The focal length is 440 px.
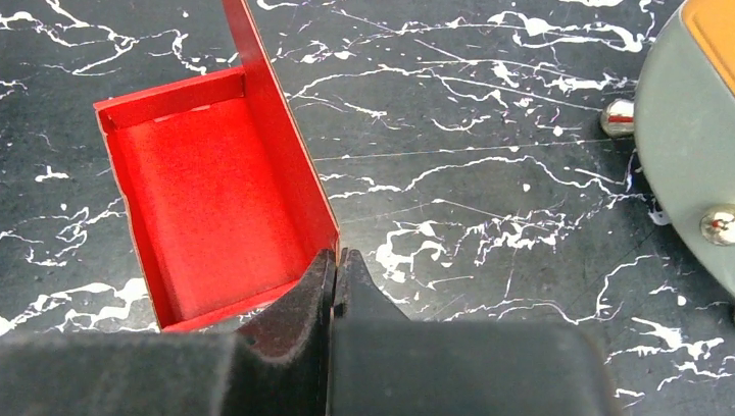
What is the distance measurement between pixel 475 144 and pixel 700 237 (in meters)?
0.14

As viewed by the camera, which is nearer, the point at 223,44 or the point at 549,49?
the point at 223,44

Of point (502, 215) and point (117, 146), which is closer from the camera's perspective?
point (117, 146)

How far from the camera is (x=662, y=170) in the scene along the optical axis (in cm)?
26.3

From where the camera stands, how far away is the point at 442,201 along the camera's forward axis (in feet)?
0.91

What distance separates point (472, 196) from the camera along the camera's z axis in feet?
0.92

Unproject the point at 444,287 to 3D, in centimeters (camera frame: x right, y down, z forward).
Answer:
(4.6, 4.7, 26.5)

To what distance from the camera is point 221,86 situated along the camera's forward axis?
9.79 inches

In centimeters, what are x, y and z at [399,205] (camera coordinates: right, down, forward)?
(1.9, -0.2, 27.1)

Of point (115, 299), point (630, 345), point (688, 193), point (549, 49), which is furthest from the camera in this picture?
point (549, 49)

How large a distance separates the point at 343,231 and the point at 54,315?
159 millimetres

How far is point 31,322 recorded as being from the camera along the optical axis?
8.81 inches

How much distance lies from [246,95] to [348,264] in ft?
0.55

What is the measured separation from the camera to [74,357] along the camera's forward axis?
0.03m

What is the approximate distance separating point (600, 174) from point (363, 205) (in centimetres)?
16.4

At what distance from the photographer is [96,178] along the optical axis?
0.801ft

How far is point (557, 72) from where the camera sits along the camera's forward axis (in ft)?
1.02

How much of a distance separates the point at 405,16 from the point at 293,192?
0.17 metres

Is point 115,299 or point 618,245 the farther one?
point 618,245

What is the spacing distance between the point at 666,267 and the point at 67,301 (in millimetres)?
360

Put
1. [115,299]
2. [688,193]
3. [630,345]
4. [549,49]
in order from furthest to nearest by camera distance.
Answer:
[549,49] → [630,345] → [688,193] → [115,299]

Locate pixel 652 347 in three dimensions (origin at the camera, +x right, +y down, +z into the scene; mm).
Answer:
(179, 88, 278)

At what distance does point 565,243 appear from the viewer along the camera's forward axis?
28.4 cm
